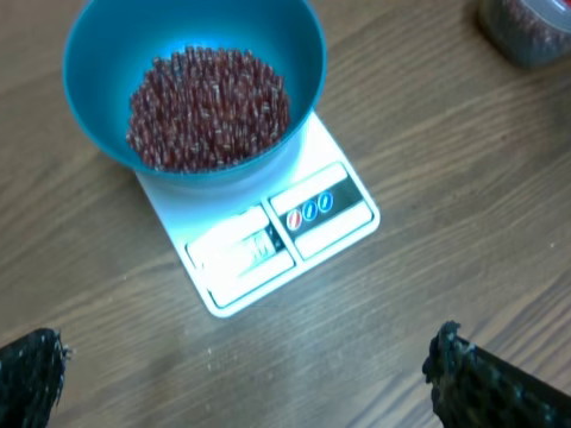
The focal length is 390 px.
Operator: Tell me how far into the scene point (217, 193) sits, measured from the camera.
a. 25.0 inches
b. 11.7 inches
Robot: b
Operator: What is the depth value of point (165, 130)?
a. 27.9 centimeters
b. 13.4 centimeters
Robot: a
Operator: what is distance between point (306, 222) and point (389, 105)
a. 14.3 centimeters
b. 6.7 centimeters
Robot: a
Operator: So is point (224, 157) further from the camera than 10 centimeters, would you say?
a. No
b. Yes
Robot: b
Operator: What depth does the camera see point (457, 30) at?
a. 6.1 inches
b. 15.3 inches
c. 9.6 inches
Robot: b
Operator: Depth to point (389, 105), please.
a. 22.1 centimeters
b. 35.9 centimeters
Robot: b
